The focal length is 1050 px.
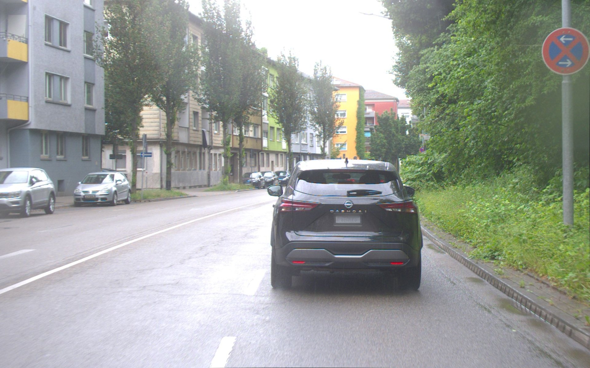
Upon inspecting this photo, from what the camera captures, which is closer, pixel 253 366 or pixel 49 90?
pixel 253 366

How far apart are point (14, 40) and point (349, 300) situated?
121ft

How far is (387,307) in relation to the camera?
11.6 m

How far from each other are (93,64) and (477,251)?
41.1m

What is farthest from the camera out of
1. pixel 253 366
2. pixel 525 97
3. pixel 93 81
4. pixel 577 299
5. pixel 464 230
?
pixel 93 81

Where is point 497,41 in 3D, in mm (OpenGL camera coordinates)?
(4382, 2958, -22576)

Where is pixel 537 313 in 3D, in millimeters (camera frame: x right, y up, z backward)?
(2601, -1411, -11184)

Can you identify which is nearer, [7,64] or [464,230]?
[464,230]

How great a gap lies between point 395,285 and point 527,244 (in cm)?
300

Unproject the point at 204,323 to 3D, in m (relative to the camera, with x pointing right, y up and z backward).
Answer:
(-0.86, -1.38, -10.18)

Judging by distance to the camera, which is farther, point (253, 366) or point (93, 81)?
point (93, 81)

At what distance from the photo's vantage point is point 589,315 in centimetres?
1005

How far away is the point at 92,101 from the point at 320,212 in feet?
148

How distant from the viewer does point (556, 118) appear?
71.0 feet

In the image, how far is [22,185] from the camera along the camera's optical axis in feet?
110

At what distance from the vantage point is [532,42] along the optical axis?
18835 mm

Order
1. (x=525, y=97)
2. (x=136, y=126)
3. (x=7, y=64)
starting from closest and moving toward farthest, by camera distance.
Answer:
(x=525, y=97)
(x=7, y=64)
(x=136, y=126)

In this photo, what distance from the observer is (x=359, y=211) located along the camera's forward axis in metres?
11.6

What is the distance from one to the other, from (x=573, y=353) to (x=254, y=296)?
14.2ft

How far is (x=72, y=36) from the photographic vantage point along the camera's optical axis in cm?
5270

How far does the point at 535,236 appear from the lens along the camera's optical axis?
13878 millimetres

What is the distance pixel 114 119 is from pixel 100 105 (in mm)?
2264

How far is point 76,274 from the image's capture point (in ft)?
48.0
